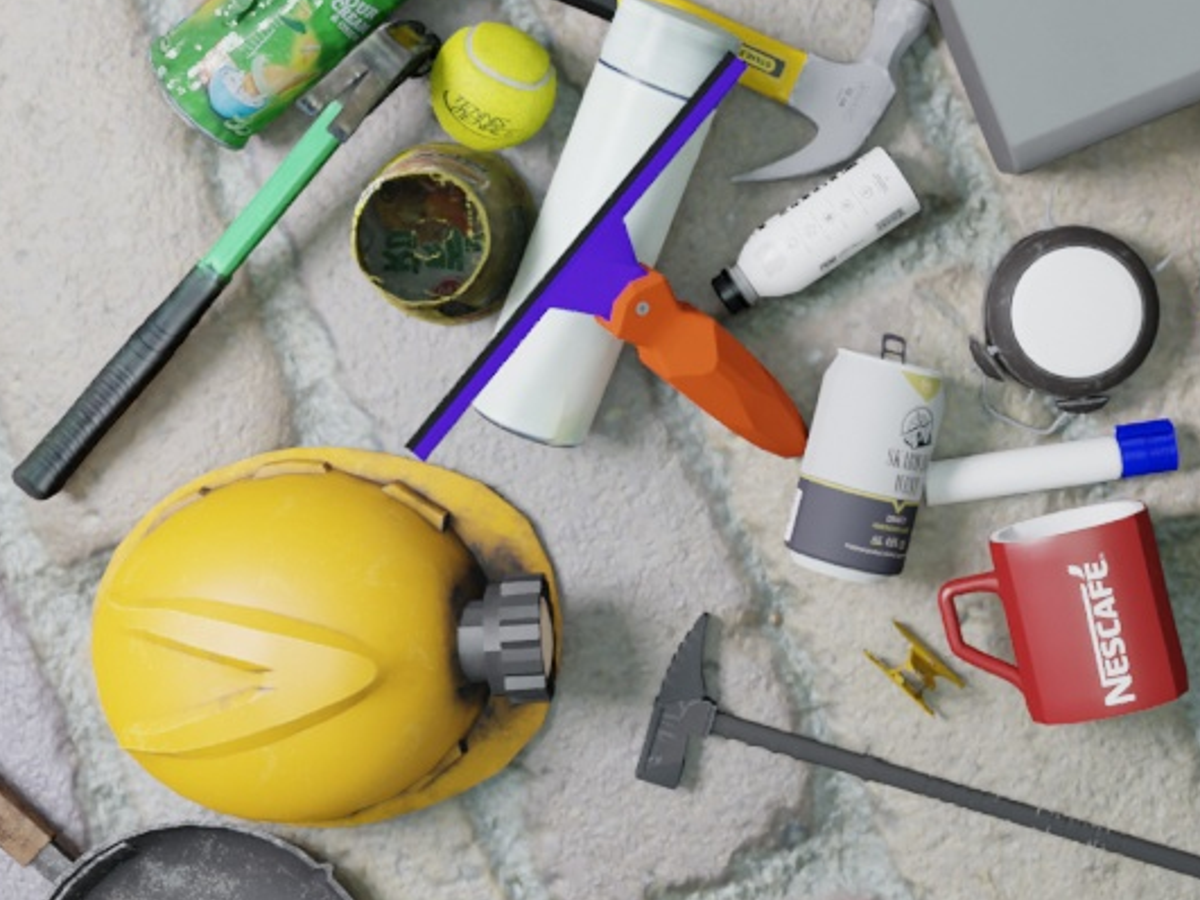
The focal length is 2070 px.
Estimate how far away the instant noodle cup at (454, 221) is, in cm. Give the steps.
Endpoints: (352, 228), (532, 227)
Actual size ≈ 9.2 cm
Size in pixels = √((532 − 352)² + (228 − 227)²) = 180 px
Depth = focal length × actual size / size in pixels = 2070 × 9.2 / 180 = 105.8 cm
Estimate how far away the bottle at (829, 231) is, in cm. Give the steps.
Endpoints: (717, 298), (903, 173)
Actual size ≈ 11.8 cm
Size in pixels = √((903 − 717)² + (298 − 173)²) = 224 px
Depth = focal length × actual size / size in pixels = 2070 × 11.8 / 224 = 109.0 cm
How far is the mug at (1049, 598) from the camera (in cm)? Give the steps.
Endpoints: (948, 646), (1167, 593)
Actual size ≈ 11.7 cm
Size in pixels = √((1167 − 948)² + (646 − 593)²) = 225 px
Depth = focal length × actual size / size in pixels = 2070 × 11.7 / 225 = 107.6 cm
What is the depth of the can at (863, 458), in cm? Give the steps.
Endpoints: (893, 335), (841, 578)
Actual size ≈ 13.0 cm
Size in pixels = √((893 − 841)² + (578 − 335)²) = 249 px
Depth = focal length × actual size / size in pixels = 2070 × 13.0 / 249 = 108.1 cm
